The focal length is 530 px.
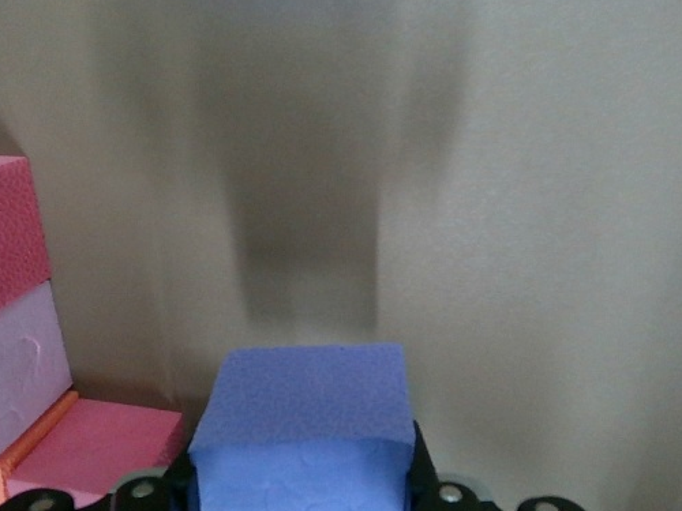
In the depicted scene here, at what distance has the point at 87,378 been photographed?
0.279 m

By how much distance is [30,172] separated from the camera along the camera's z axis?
9.44 inches

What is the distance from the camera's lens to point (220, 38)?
21.1 centimetres

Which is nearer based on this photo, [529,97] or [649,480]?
[529,97]

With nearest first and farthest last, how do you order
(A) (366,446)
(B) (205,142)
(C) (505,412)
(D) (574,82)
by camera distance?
(A) (366,446), (D) (574,82), (B) (205,142), (C) (505,412)

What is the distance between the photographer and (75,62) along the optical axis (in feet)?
0.722

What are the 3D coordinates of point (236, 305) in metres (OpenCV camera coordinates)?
(-0.050, 0.024, 0.252)

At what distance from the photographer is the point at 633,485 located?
0.263m

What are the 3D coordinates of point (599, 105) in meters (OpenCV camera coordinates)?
(0.100, -0.058, 0.203)

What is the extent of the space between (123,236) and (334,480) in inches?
6.61

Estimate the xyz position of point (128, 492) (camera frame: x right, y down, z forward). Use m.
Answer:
(-0.046, 0.052, 0.113)

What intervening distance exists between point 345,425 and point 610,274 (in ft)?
0.507

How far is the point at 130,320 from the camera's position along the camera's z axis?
263 millimetres

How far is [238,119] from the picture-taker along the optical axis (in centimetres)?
22.1

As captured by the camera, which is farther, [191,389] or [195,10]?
[191,389]

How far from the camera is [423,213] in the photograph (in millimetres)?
226

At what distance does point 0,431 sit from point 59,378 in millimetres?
43

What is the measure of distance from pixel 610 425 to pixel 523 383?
0.160ft

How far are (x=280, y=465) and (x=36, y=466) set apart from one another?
17.7 cm

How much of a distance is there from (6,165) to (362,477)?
0.201 m

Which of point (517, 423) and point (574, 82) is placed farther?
point (517, 423)

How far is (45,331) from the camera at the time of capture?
0.848ft

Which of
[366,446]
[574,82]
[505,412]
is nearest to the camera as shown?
[366,446]
